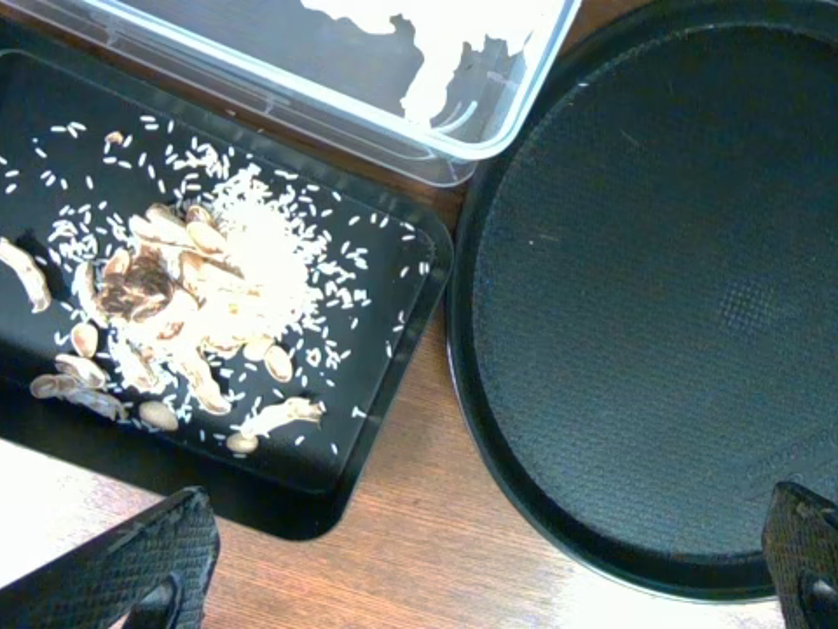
[request] I need the approach-axis distance from the fingertips to the shallow black tray at (x=18, y=86). Tell me briefly.
[reply] Estimated 9.4 in.
[request] What left-right shift would put the TCP in line with the shallow black tray at (x=18, y=86)? Tell me briefly.
[reply] Approximately 9.7 in left.
[request] Is the shallow black tray at (x=18, y=86) higher or lower than the gripper's aim point in the wrist camera, and by what distance? Tell me briefly.
[reply] You need 2.0 in up.
